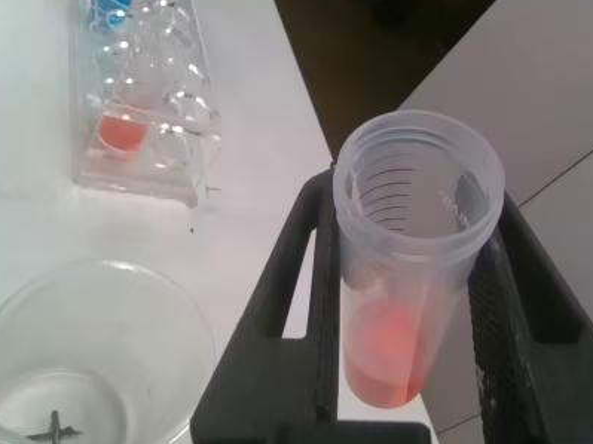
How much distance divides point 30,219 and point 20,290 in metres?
0.049

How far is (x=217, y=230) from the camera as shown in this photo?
1.264ft

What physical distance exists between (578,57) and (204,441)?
1.163 m

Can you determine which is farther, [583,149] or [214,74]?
[583,149]

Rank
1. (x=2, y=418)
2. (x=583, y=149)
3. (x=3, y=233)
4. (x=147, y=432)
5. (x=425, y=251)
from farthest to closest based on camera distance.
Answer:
(x=583, y=149), (x=3, y=233), (x=147, y=432), (x=2, y=418), (x=425, y=251)

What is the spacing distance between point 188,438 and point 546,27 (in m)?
1.075

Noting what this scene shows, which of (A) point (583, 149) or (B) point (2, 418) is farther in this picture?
(A) point (583, 149)

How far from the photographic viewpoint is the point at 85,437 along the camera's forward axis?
26.1 centimetres

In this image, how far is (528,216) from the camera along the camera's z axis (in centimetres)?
114.7

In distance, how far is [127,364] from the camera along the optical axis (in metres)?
0.293

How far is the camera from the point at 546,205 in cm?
110.9

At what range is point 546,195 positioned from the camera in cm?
111.4

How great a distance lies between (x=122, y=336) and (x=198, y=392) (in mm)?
56

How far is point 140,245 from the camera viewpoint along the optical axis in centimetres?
34.2

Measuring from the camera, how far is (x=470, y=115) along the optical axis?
1.151 meters

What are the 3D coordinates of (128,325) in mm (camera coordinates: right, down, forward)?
(-99, 62, 306)

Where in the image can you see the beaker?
(82, 369)

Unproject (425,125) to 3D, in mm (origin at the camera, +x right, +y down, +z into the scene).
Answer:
(31, -23, 111)
